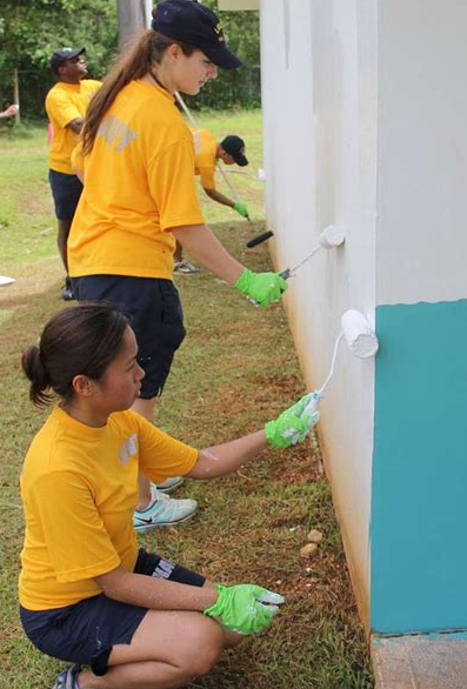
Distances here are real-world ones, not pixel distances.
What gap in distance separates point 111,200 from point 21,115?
18637 mm

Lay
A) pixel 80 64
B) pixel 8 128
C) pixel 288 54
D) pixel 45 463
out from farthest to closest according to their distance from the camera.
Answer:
1. pixel 8 128
2. pixel 80 64
3. pixel 288 54
4. pixel 45 463

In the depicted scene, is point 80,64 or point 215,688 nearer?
point 215,688

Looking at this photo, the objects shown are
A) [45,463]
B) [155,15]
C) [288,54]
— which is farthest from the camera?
[288,54]

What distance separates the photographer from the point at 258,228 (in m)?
8.45

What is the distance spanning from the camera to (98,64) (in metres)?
21.0

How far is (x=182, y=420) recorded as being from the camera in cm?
374

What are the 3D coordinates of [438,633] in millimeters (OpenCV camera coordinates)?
(521, 735, 2013)

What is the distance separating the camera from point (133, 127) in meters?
2.34

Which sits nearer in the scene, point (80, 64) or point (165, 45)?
point (165, 45)

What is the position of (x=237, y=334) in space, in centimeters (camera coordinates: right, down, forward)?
(2, -6, 502)

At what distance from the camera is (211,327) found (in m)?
5.19

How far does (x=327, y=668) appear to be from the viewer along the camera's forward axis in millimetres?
2097

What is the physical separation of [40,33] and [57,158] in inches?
632

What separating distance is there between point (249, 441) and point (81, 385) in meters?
0.62

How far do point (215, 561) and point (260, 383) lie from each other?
5.31 ft

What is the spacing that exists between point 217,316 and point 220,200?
1.07m

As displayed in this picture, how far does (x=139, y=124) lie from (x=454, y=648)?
65.8 inches

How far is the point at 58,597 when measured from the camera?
1.93m

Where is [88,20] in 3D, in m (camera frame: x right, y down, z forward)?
(-3.85, -8.62, 21.11)

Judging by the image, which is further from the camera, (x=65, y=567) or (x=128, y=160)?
(x=128, y=160)

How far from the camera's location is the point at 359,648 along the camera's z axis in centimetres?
214

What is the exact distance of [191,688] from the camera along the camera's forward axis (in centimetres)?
211
